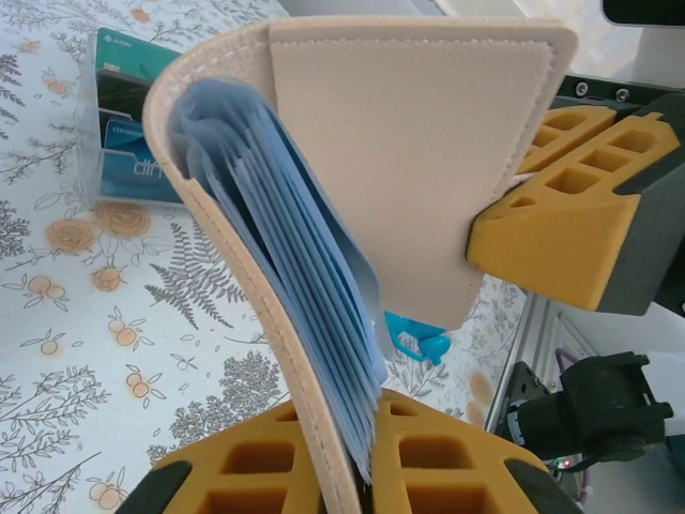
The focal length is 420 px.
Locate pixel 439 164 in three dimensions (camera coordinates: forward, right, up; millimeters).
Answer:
(100, 24, 22)

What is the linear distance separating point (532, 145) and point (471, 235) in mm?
44

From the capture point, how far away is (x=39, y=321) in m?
0.25

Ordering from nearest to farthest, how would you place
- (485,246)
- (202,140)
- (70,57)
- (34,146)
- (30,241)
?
(202,140) → (485,246) → (30,241) → (34,146) → (70,57)

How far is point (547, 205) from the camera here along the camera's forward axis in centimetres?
10.7

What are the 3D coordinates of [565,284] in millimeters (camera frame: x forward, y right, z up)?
(114, 62, -7)

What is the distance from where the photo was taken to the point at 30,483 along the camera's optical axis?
8.48 inches

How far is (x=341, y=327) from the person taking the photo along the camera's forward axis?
0.221 ft

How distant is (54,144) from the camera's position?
1.049ft

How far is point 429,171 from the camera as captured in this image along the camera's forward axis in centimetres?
10.2

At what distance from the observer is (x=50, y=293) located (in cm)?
26.6

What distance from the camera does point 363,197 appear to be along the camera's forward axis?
10.5 centimetres

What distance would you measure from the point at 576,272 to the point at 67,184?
33.6 cm

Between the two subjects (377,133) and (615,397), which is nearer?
(377,133)

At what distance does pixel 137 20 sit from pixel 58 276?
0.33 metres

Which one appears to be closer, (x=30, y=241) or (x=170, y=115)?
(x=170, y=115)

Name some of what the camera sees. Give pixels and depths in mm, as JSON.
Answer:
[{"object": "card holder", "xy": [417, 150], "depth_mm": 97}]

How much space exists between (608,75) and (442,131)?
629 millimetres
